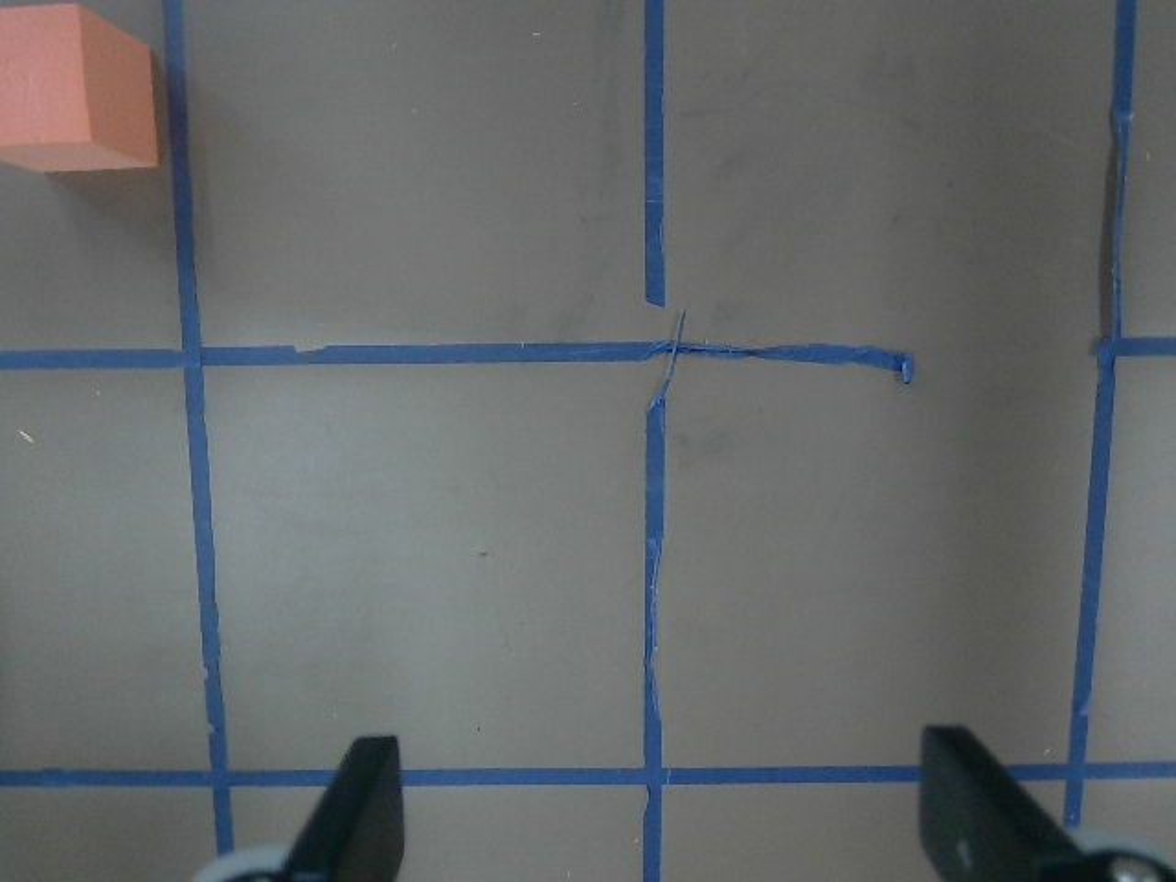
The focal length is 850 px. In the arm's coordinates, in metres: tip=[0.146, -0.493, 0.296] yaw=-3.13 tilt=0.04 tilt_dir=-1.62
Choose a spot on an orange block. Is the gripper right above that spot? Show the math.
Orange block: at (76, 78)
Where the gripper would land: (618, 514)
Offset right in the picture ≈ -0.234 m
Offset up in the picture ≈ 0.210 m
Picture right, in the arm's axes = (cos(yaw), sin(yaw)) = (cos(-3.13), sin(-3.13)) = (-1.000, -0.012)
Picture up, in the arm's axes = (-sin(yaw), cos(yaw)) = (0.012, -1.000)
Move = offset right × picture right + offset up × picture up = -0.234 × (-1.000, -0.012) + 0.210 × (0.012, -1.000) = (0.237, -0.207) m
Goal = tip + move = (0.146, -0.493) + (0.237, -0.207) = (0.383, -0.700) m
Length of the move = √(0.237² + (-0.207)²) = 0.315 m
Lined up (within 0.02 m)? 0.315 ≥ 0.02, so no
